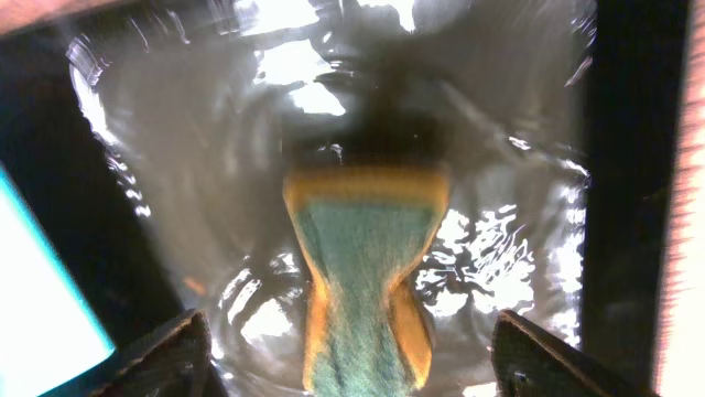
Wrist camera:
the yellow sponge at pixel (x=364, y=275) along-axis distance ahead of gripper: 3 cm
